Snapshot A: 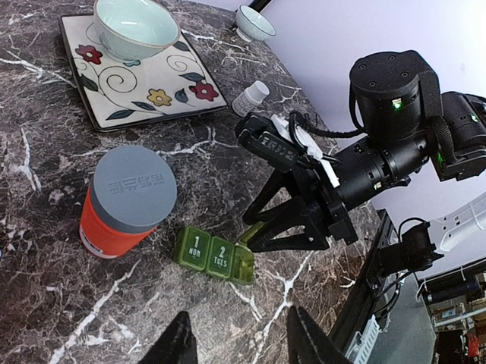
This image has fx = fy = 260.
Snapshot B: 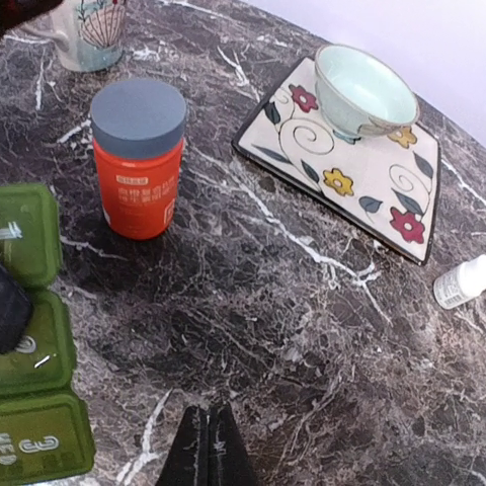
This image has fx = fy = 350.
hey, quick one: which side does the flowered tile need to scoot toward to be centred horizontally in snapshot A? right
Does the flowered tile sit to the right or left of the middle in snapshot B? right
